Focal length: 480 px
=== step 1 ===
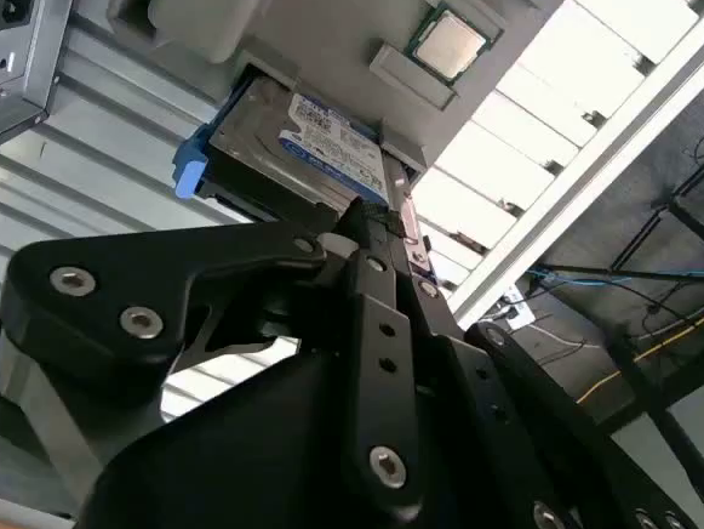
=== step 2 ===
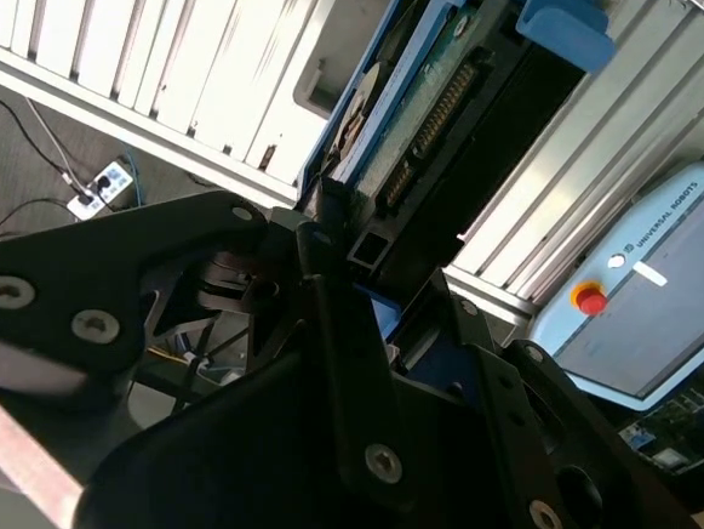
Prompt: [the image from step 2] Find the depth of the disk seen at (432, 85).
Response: About 114mm

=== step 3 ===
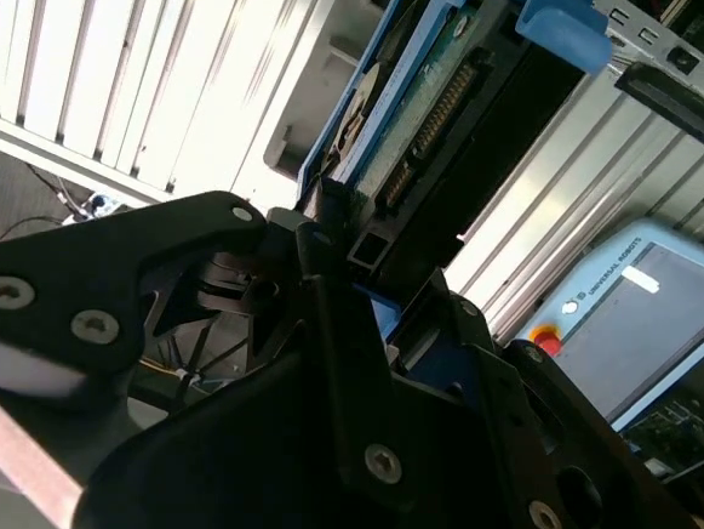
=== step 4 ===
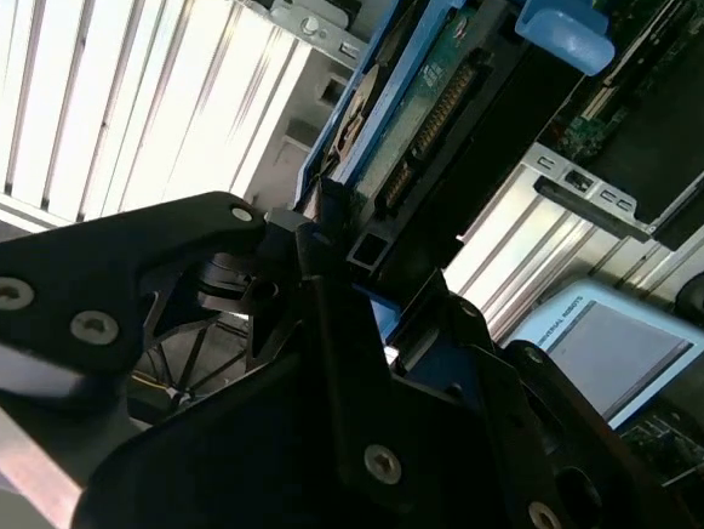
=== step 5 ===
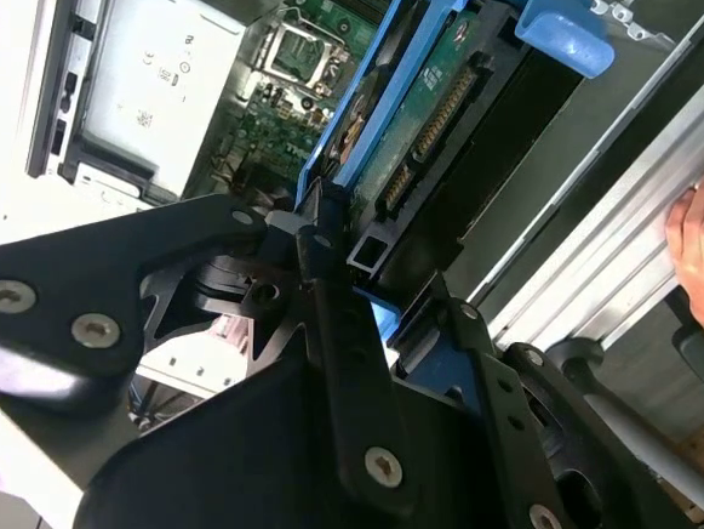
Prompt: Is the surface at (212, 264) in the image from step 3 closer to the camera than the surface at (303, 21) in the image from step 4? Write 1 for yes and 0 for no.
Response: 1

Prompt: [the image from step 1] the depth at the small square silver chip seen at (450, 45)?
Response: About 279mm

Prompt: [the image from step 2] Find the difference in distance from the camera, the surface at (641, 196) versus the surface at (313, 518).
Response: About 444mm

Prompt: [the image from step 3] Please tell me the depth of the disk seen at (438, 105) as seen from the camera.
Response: About 109mm

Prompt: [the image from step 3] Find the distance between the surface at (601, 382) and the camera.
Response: About 631mm

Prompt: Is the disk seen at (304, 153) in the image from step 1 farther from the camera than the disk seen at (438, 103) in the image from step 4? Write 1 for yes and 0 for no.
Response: 1

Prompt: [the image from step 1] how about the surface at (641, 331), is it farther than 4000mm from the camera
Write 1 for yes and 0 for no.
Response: 0

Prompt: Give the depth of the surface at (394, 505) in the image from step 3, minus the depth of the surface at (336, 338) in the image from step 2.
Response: -22mm

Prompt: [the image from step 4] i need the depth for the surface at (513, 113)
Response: About 106mm

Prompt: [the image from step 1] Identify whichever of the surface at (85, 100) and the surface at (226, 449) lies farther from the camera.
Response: The surface at (85, 100)

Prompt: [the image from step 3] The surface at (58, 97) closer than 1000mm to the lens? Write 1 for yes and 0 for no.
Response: 1

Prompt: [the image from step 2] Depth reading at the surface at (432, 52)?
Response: About 128mm

